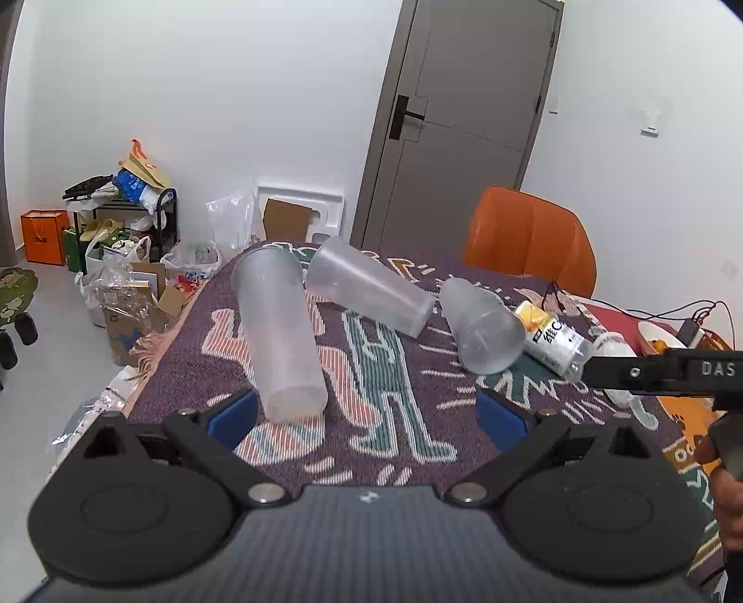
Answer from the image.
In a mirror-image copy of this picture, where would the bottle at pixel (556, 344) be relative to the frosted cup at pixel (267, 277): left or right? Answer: left
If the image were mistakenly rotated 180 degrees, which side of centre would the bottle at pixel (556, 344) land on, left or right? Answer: left
